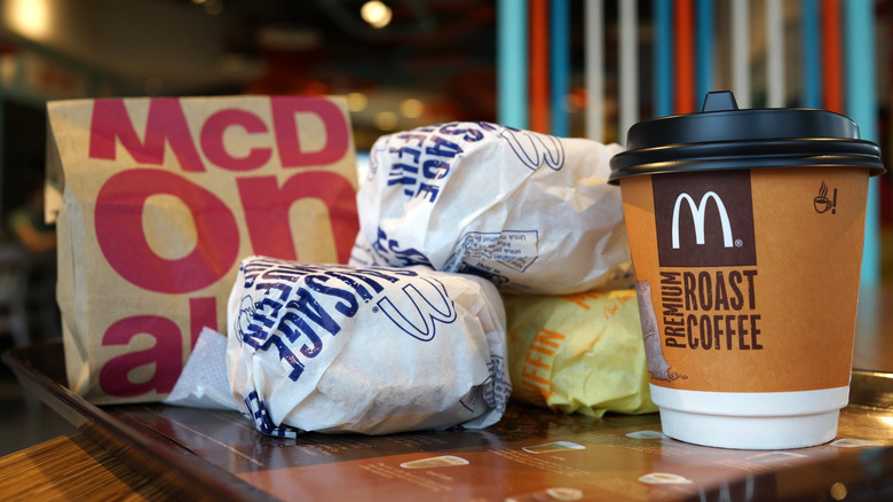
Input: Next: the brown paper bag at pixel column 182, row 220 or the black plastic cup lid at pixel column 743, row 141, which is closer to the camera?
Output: the black plastic cup lid
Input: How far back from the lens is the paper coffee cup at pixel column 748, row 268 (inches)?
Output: 15.6 inches
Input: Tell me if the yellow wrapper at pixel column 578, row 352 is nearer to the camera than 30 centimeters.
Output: no
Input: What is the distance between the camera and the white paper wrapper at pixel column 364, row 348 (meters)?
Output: 0.422 meters
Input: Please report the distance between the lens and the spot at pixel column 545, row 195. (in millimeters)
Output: 457 millimeters
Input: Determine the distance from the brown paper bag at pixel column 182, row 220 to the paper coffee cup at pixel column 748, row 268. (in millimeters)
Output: 262 millimeters
